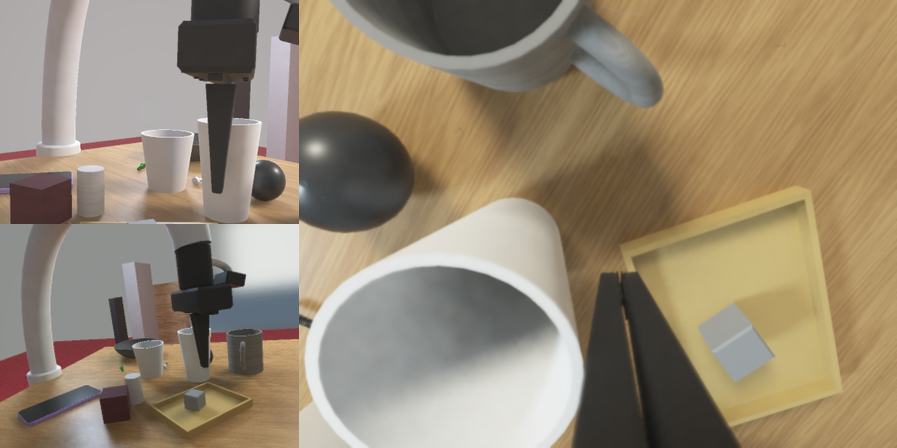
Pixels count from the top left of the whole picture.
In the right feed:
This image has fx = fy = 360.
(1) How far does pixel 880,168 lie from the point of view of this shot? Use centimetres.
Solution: 19.5 cm
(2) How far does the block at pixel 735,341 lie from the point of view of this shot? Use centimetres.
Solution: 18.7 cm
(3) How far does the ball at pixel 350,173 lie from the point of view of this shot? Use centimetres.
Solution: 13.4 cm
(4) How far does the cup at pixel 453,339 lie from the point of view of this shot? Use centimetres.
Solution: 14.4 cm
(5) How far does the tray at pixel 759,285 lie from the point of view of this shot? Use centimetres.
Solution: 20.7 cm
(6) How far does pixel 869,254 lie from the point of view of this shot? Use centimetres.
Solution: 20.9 cm
